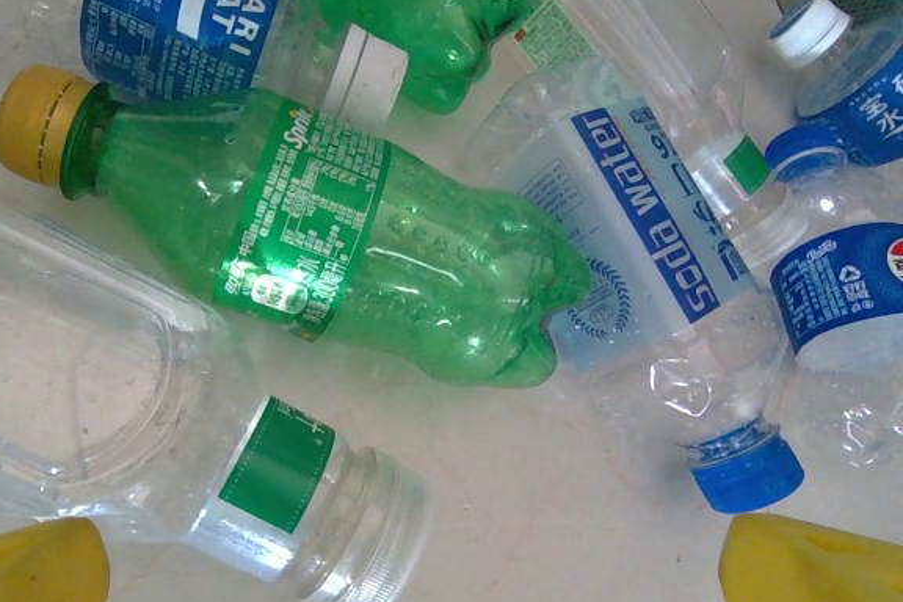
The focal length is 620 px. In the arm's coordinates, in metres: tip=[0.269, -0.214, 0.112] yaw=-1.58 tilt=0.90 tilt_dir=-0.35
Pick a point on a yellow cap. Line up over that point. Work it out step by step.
Yellow cap: at (41, 101)
Going straight down, the gripper lands at: (323, 554)
Offset right in the picture ≈ -0.075 m
Offset up in the picture ≈ 0.102 m
Picture right, in the arm's axes = (cos(yaw), sin(yaw)) = (cos(-1.58), sin(-1.58)) = (-0.009, -1.000)
Picture up, in the arm's axes = (-sin(yaw), cos(yaw)) = (1.000, -0.009)
Move = offset right × picture right + offset up × picture up = -0.075 × (-0.009, -1.000) + 0.102 × (1.000, -0.009) = (0.103, 0.074) m
New position = tip + move = (0.269, -0.214) + (0.103, 0.074) = (0.372, -0.140) m
Distance to move = √(0.103² + 0.074²) = 0.127 m
Already lined up (within 0.02 m)? 0.127 ≥ 0.02, so no
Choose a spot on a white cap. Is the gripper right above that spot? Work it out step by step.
White cap: at (814, 25)
Going straight down, the gripper lands at: (323, 554)
Offset right in the picture ≈ 0.241 m
Offset up in the picture ≈ 0.245 m
Picture right, in the arm's axes = (cos(yaw), sin(yaw)) = (cos(-1.58), sin(-1.58)) = (-0.009, -1.000)
Picture up, in the arm's axes = (-sin(yaw), cos(yaw)) = (1.000, -0.009)
Move = offset right × picture right + offset up × picture up = 0.241 × (-0.009, -1.000) + 0.245 × (1.000, -0.009) = (0.243, -0.243) m
New position = tip + move = (0.269, -0.214) + (0.243, -0.243) = (0.512, -0.457) m
Distance to move = √(0.243² + (-0.243)²) = 0.344 m
Lined up (within 0.02 m)? 0.344 ≥ 0.02, so no
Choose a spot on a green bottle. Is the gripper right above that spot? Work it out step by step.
Green bottle: at (292, 218)
Going straight down, the gripper lands at: (323, 554)
Offset right in the picture ≈ -0.014 m
Offset up in the picture ≈ 0.075 m
Picture right, in the arm's axes = (cos(yaw), sin(yaw)) = (cos(-1.58), sin(-1.58)) = (-0.009, -1.000)
Picture up, in the arm's axes = (-sin(yaw), cos(yaw)) = (1.000, -0.009)
Move = offset right × picture right + offset up × picture up = -0.014 × (-0.009, -1.000) + 0.075 × (1.000, -0.009) = (0.075, 0.013) m
New position = tip + move = (0.269, -0.214) + (0.075, 0.013) = (0.344, -0.201) m
Distance to move = √(0.075² + 0.013²) = 0.076 m
Lined up (within 0.02 m)? 0.076 ≥ 0.02, so no
